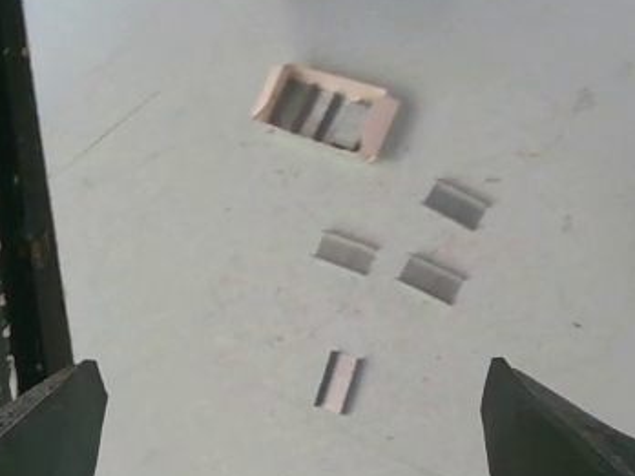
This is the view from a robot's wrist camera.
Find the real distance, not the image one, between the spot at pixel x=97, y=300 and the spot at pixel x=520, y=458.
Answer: They're about 0.307 m apart.
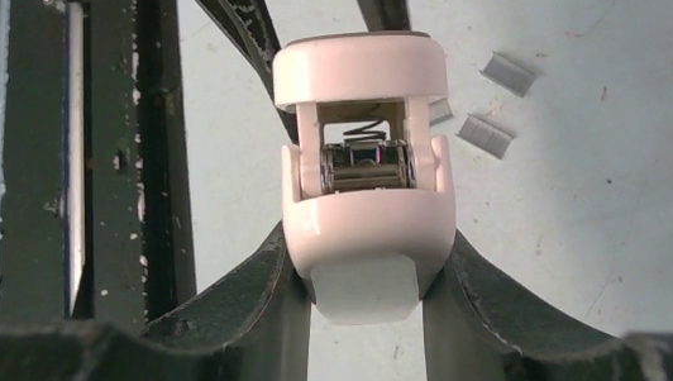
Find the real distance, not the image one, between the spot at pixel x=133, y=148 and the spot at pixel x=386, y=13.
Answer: They're about 0.265 m apart.
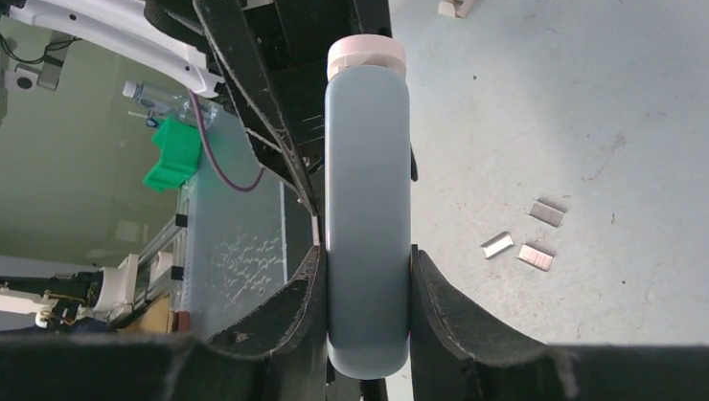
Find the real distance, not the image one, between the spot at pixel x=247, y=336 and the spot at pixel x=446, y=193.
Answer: They're about 0.337 m apart.
